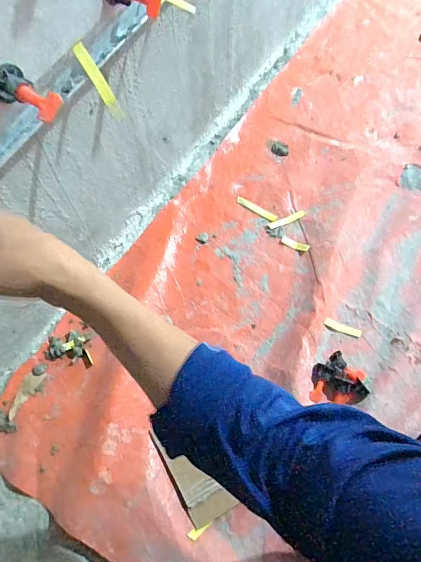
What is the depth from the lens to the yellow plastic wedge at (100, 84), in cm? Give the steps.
Opposite edges: (75, 44), (120, 117)
Real size across the line of sight ≈ 8.7 cm
Size in pixels = √((120 − 75)² + (117 − 44)²) = 86 px
Focal length ≈ 400 px
Distance = focal length × real size / size in pixels = 400 × 8.7 / 86 = 40.5 cm
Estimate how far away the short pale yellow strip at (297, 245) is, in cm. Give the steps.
Opposite edges: (280, 239), (309, 250)
Real size across the line of sight ≈ 5.3 cm
Size in pixels = √((309 − 280)² + (250 − 239)²) = 31 px
Distance = focal length × real size / size in pixels = 400 × 5.3 / 31 = 68.4 cm
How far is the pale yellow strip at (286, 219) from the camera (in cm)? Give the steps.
Opposite edges: (267, 228), (304, 212)
Real size across the line of sight ≈ 7.4 cm
Size in pixels = √((304 − 267)² + (228 − 212)²) = 40 px
Distance = focal length × real size / size in pixels = 400 × 7.4 / 40 = 74.0 cm
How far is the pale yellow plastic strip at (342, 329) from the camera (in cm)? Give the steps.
Opposite edges: (323, 321), (361, 336)
Real size across the line of sight ≈ 6.6 cm
Size in pixels = √((361 − 323)² + (336 − 321)²) = 41 px
Distance = focal length × real size / size in pixels = 400 × 6.6 / 41 = 64.4 cm
